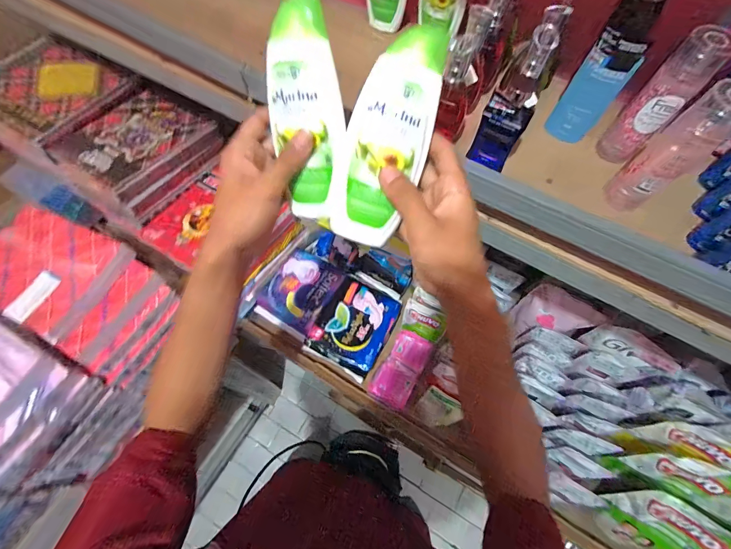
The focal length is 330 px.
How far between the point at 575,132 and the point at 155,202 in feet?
2.447

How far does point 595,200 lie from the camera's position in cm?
45.7

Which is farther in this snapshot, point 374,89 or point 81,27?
point 81,27

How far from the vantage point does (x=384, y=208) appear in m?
0.280

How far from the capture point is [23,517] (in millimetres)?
498

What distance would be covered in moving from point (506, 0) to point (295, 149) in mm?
336

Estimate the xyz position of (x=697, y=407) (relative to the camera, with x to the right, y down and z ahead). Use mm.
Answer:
(629, 252, 627)

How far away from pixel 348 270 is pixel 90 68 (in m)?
0.717

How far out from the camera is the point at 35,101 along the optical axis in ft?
2.096

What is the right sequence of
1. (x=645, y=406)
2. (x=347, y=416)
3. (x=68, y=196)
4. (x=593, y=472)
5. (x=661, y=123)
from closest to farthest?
1. (x=661, y=123)
2. (x=593, y=472)
3. (x=645, y=406)
4. (x=68, y=196)
5. (x=347, y=416)

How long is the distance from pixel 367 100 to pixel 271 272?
54.9 centimetres

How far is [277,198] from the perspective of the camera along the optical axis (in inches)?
11.69

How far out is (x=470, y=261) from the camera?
260 mm

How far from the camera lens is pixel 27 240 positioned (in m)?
0.525

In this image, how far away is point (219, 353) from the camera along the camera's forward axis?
361mm

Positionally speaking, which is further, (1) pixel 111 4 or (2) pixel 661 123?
(1) pixel 111 4

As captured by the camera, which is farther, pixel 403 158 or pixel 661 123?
pixel 661 123

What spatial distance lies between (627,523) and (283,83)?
0.835 metres

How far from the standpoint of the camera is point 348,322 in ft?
2.348

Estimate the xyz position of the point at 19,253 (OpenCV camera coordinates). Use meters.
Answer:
(-0.541, -0.032, 0.518)

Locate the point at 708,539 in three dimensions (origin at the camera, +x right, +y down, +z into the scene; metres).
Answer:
(0.516, 0.398, 0.498)

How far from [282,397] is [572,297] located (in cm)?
119.8

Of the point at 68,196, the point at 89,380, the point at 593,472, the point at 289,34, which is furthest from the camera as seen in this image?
the point at 68,196
